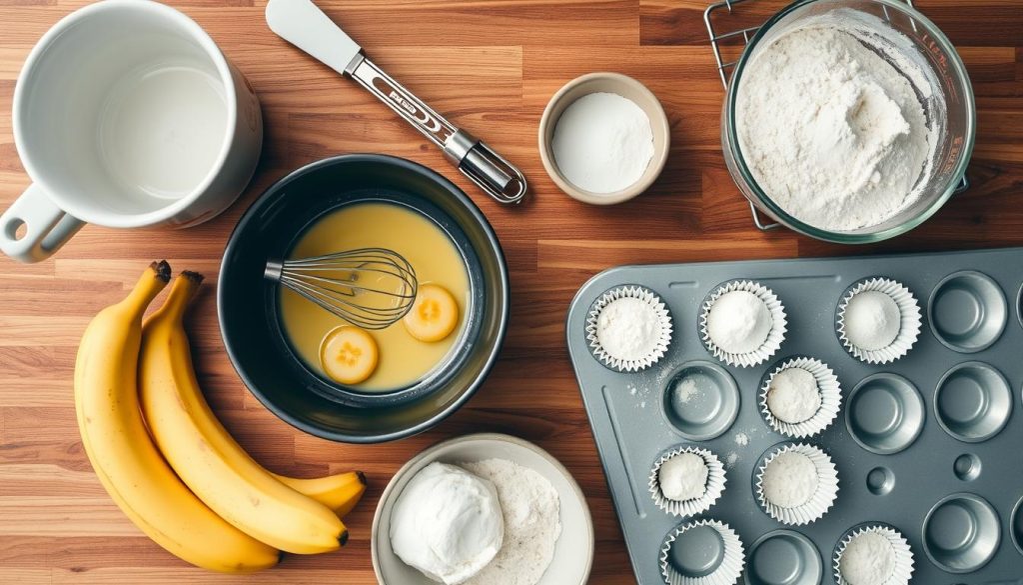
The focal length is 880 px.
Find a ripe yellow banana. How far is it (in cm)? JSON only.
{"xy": [136, 447], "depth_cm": 59.6}
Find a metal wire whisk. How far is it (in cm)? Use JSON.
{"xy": [352, 285], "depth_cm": 61.5}
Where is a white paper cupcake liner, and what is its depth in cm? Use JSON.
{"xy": [904, 321], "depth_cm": 62.7}
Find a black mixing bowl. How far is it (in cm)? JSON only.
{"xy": [262, 300], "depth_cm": 61.6}
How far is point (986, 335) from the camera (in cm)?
63.2
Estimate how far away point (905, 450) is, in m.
0.626
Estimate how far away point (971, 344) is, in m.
0.635
